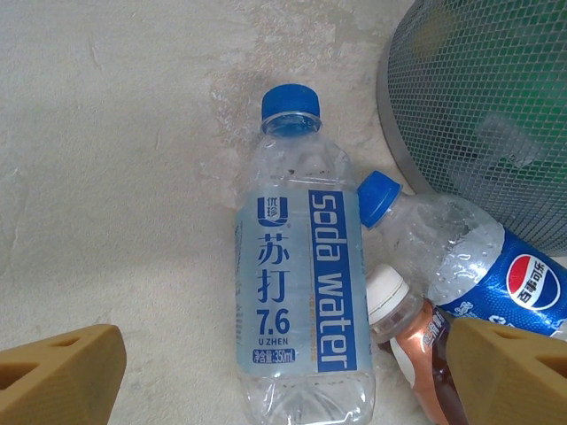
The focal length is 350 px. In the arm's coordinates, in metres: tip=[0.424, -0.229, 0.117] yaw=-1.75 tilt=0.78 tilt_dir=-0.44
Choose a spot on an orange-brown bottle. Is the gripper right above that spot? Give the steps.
Orange-brown bottle: at (411, 341)
Spot straight below the gripper: (254, 329)
Gap right in the image ≈ 0.080 m
Gap up in the image ≈ -0.007 m
Image right, in the arm's axes = (cos(yaw), sin(yaw)) = (cos(-1.75), sin(-1.75)) = (-0.178, -0.984)
Image up, in the arm's axes = (-sin(yaw), cos(yaw)) = (0.984, -0.178)
Move = gap right · image right + gap up · image up = 0.080 · (-0.178, -0.984) + (-0.007) · (0.984, -0.178) = (-0.021, -0.077) m
Goal = tip + move = (0.424, -0.229) + (-0.021, -0.077) = (0.403, -0.306) m
Length of the move = √((-0.021)² + (-0.077)²) = 0.080 m
Lined up (within 0.02 m)? 0.080 ≥ 0.02, so no
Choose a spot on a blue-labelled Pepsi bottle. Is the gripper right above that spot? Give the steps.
Blue-labelled Pepsi bottle: at (460, 257)
Spot straight below the gripper: (254, 329)
Gap right in the image ≈ 0.108 m
Gap up in the image ≈ 0.035 m
Image right, in the arm's axes = (cos(yaw), sin(yaw)) = (cos(-1.75), sin(-1.75)) = (-0.178, -0.984)
Image up, in the arm's axes = (-sin(yaw), cos(yaw)) = (0.984, -0.178)
Move = gap right · image right + gap up · image up = 0.108 · (-0.178, -0.984) + 0.035 · (0.984, -0.178) = (0.015, -0.113) m
Goal = tip + move = (0.424, -0.229) + (0.015, -0.113) = (0.439, -0.342) m
Length of the move = √(0.015² + (-0.113)²) = 0.114 m
Lined up (within 0.02 m)? 0.114 ≥ 0.02, so no
